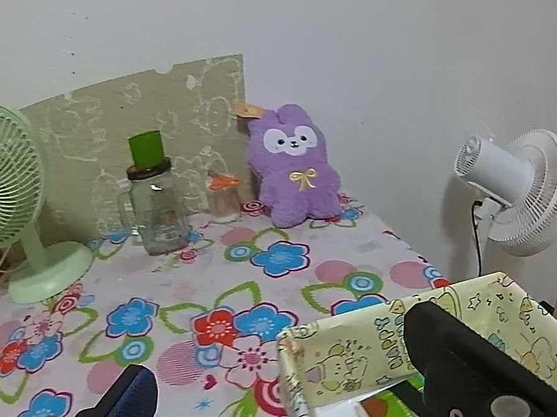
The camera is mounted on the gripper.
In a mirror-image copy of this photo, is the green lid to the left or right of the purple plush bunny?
right
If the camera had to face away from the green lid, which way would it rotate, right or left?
right
